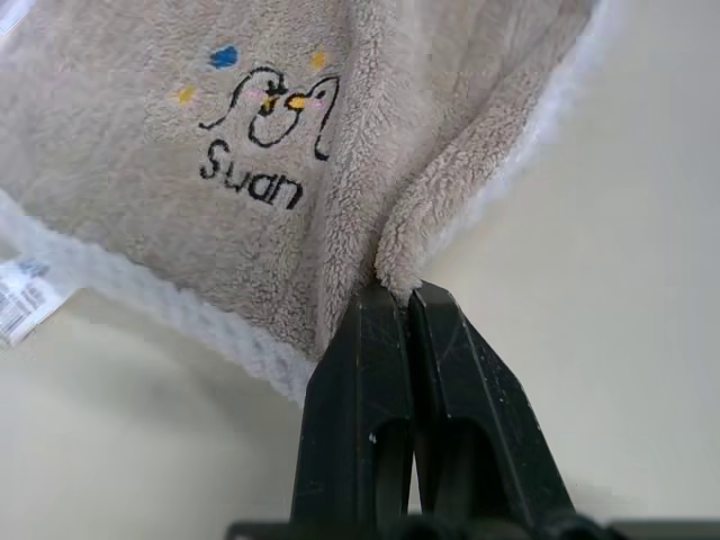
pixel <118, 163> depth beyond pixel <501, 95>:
2 centimetres
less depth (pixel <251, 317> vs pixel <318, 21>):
pixel <251, 317>
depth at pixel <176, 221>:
12 centimetres
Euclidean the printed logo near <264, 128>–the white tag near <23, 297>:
9 centimetres
